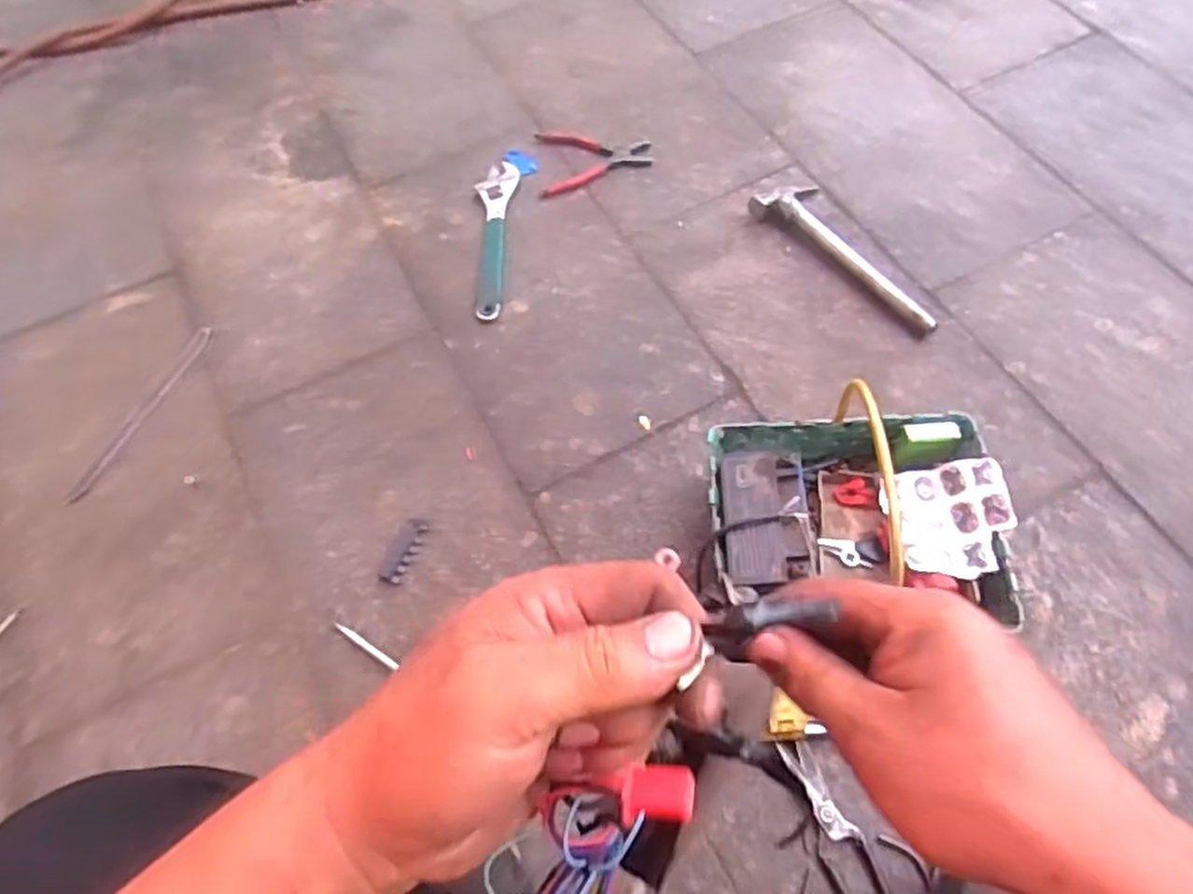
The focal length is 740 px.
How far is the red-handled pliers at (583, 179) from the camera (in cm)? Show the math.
Opposite edges: (541, 197), (652, 144)
True span across the view: about 19.2 cm
Span in pixels = sqrt((652 - 541)^2 + (197 - 144)^2) = 123 px
Depth = focal length * true span / span in pixels = 740 * 19.2 / 123 = 115.5 cm
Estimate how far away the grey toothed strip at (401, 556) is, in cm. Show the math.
Opposite edges: (422, 518), (385, 584)
True span across the view: about 8.7 cm
Span in pixels = sqrt((422 - 385)^2 + (584 - 518)^2) = 76 px
Depth = focal length * true span / span in pixels = 740 * 8.7 / 76 = 84.7 cm
